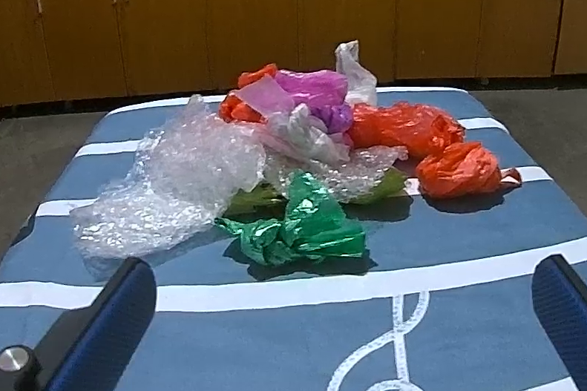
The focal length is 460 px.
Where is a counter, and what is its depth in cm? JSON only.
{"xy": [231, 365], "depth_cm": 25.9}
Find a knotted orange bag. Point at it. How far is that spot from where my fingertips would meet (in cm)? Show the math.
Where the fingertips would meet: pixel (345, 255), depth ≈ 13.1 cm
Knotted orange bag: pixel (457, 170), depth ≈ 41.3 cm
Ahead = object depth - fingertip depth = 41.3 - 13.1 = 28.2 cm
Right of the fingertips ≈ 10.3 cm
Down from the fingertips ≈ -0.4 cm
Total distance = sqrt(ahead^2 + right^2 + down^2) = sqrt(28.2^2 + 10.3^2 + (-0.4)^2) = 30.0 cm
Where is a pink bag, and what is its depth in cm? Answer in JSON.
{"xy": [309, 90], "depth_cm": 39.6}
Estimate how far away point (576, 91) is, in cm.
209.2
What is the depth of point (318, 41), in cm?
186.1
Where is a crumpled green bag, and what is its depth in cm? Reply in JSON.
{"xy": [301, 228], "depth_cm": 34.0}
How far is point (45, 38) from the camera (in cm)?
166.2
